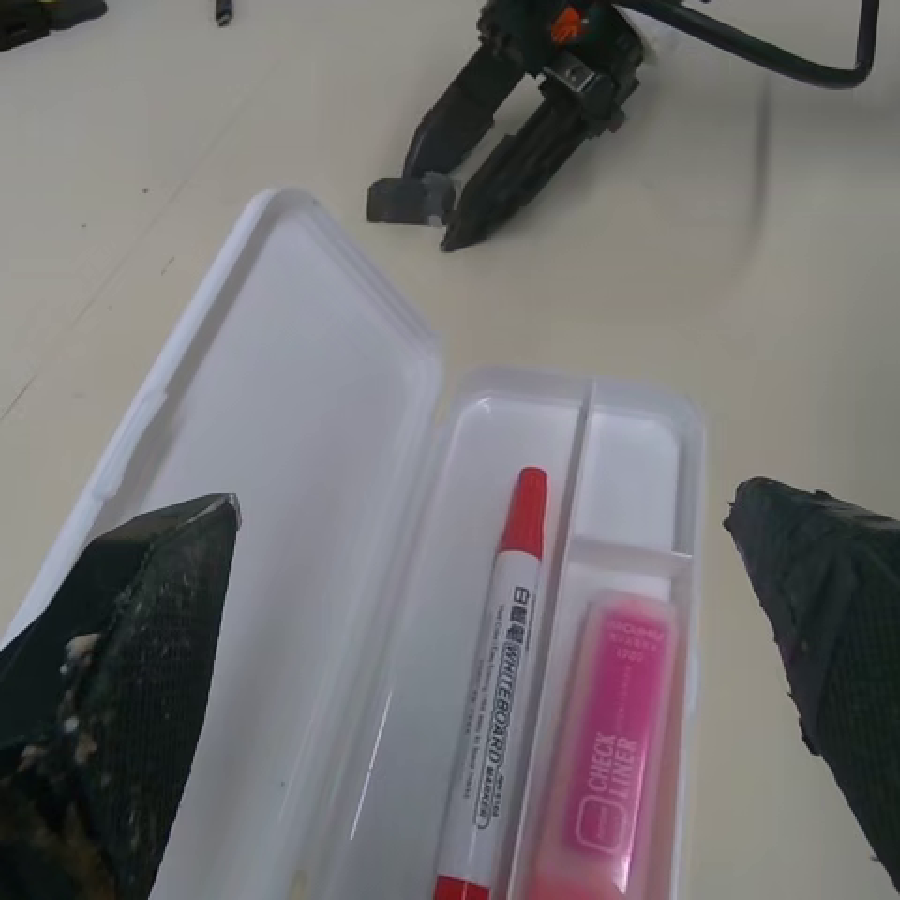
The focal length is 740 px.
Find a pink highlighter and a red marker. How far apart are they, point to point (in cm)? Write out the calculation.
Pink highlighter: pixel (595, 833), depth ≈ 17.8 cm
Red marker: pixel (482, 805), depth ≈ 18.5 cm
Offset across the image ≈ 2.7 cm
Depth offset = 18.5 - 17.8 = 0.7 cm
Distance = √(offset across the image² + depth offset²) = √(2.7² + 0.7²) = 2.8 cm
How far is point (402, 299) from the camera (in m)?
0.239
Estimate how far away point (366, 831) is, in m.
0.191
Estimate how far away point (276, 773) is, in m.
0.184
